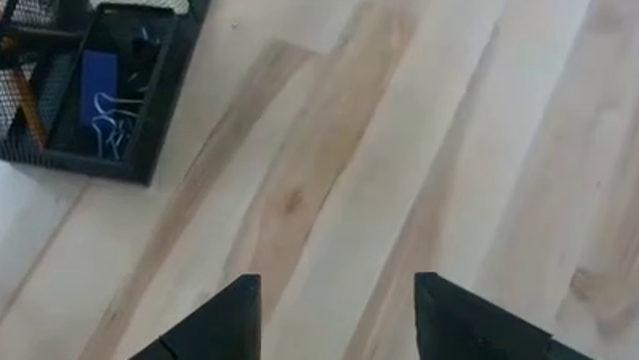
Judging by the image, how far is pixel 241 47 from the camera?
346 mm

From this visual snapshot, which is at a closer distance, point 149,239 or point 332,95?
point 149,239

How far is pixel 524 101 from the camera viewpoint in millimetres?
314

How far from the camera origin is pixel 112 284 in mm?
292

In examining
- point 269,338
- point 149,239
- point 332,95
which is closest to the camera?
point 269,338

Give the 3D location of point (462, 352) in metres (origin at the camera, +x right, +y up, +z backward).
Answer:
(0.022, -0.027, -0.082)

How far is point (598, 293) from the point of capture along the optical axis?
271mm

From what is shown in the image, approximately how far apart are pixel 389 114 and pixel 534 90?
0.281 ft

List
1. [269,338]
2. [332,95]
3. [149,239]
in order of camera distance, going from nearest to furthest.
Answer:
[269,338], [149,239], [332,95]

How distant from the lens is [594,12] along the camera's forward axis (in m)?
0.333

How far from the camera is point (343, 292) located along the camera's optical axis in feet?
0.922

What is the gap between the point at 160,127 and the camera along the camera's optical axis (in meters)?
0.314

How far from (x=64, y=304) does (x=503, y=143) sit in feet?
0.889

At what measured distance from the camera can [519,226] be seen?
0.287 metres

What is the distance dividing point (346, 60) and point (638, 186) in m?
0.181

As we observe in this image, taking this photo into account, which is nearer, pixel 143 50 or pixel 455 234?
pixel 455 234

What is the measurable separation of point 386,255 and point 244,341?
21.1 centimetres

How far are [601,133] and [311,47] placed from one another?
18.0cm

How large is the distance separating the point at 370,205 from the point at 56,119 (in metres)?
0.192

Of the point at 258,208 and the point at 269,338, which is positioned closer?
the point at 269,338

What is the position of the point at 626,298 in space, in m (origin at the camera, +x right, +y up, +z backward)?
(0.157, -0.061, -0.269)

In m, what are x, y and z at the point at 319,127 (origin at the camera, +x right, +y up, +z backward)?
(-0.001, 0.032, -0.319)

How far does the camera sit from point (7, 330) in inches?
11.27
